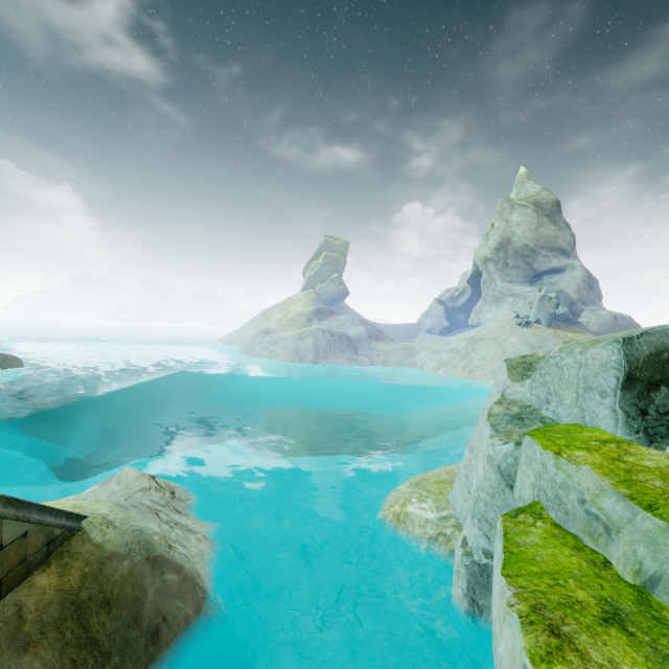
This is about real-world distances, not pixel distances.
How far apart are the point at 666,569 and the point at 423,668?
4.15 m

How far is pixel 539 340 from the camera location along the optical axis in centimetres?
3669

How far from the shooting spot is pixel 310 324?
5062cm

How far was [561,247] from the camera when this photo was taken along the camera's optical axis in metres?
49.9

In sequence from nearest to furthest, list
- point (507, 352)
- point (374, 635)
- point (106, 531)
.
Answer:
point (106, 531), point (374, 635), point (507, 352)

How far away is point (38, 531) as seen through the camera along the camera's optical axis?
166 inches

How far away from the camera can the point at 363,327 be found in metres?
52.5

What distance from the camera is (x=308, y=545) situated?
7.80 metres

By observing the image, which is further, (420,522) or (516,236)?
(516,236)

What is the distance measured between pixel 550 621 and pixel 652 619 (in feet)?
3.09

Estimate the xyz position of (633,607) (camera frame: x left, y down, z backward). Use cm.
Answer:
(-255, 233, -285)

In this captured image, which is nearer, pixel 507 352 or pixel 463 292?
pixel 507 352

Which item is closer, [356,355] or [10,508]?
[10,508]

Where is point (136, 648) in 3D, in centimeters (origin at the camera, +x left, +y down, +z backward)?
(259, 411, -438)

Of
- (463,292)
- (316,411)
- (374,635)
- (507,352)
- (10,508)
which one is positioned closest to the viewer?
(10,508)

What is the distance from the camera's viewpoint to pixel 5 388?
50219mm

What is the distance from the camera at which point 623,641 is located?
8.09 feet

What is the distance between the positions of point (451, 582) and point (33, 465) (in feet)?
52.6

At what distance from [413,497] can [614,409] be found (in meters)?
5.17

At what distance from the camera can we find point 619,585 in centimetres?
312

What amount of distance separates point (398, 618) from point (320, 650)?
62.0 inches

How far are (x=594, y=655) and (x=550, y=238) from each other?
5892cm

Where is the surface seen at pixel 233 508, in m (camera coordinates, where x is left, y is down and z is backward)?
(2.66, 4.59, -8.83)
